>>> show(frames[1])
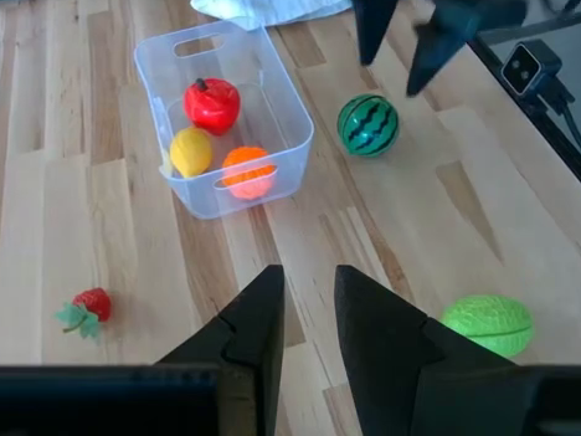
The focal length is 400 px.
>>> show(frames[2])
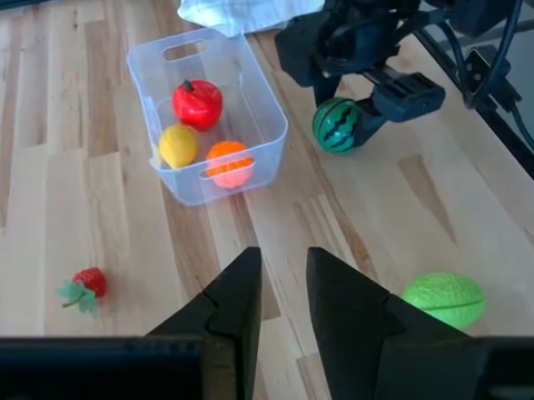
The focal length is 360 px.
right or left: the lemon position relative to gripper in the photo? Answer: Left
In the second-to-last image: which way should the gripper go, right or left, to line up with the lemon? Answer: Left
